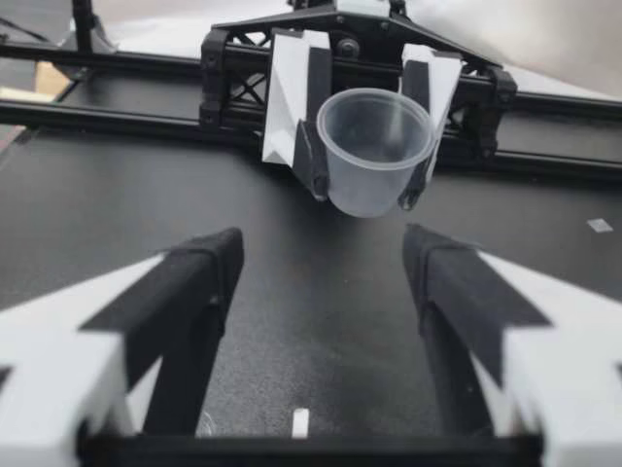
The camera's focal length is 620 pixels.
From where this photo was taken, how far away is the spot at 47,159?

approximately 24.9 in

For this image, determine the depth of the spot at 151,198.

approximately 23.1 in

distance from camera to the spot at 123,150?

approximately 26.0 in

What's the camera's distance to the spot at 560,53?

approximately 34.8 in

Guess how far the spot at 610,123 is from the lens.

approximately 33.6 in

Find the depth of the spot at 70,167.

approximately 24.5 in

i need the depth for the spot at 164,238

approximately 21.1 in

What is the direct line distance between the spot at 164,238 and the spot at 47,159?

approximately 7.5 in

